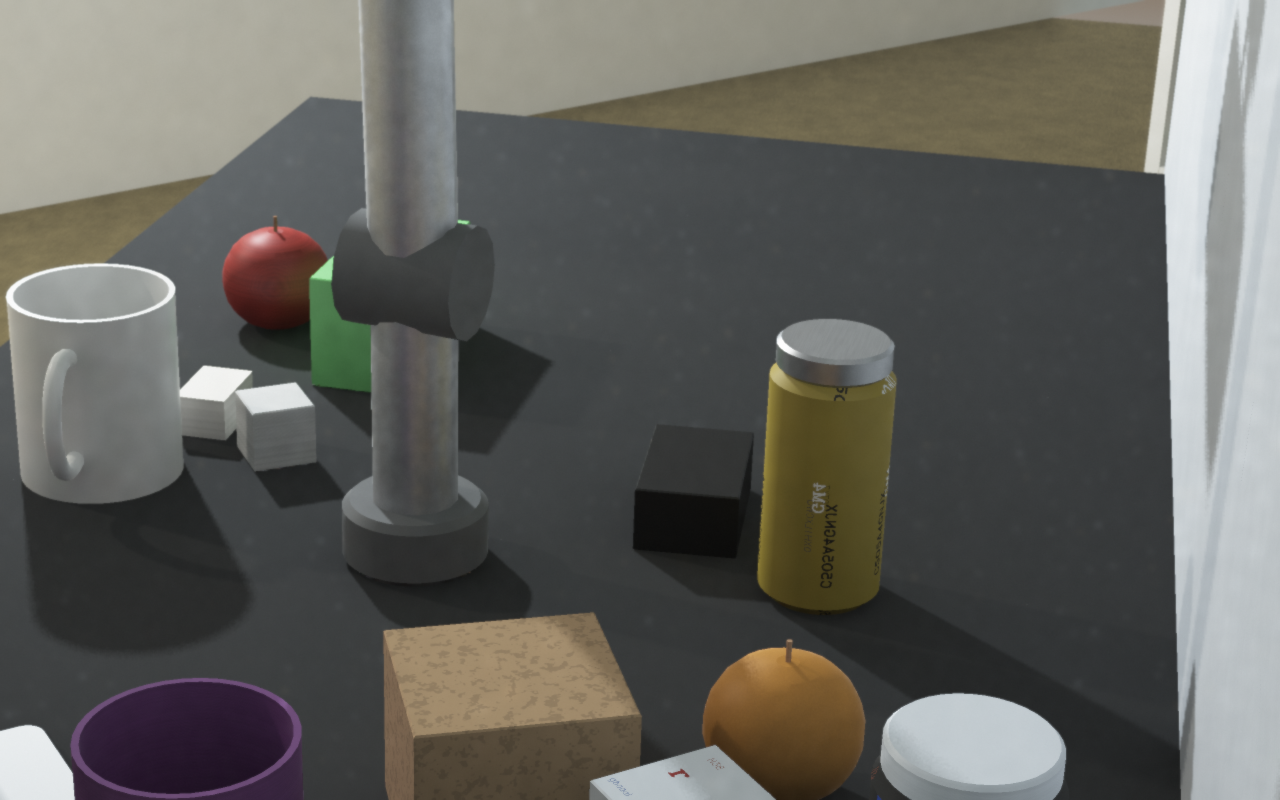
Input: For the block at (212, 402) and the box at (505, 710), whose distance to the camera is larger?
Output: the block
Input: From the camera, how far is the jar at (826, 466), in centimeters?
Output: approx. 114 cm
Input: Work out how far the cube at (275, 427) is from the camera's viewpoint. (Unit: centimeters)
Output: approx. 131 cm
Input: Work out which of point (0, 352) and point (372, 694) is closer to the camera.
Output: point (372, 694)
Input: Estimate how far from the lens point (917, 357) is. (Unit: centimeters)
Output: approx. 151 cm
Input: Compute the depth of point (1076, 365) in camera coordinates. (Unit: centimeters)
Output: approx. 150 cm
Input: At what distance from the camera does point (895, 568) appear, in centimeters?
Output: approx. 123 cm
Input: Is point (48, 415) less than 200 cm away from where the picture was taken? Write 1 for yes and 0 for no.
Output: 1
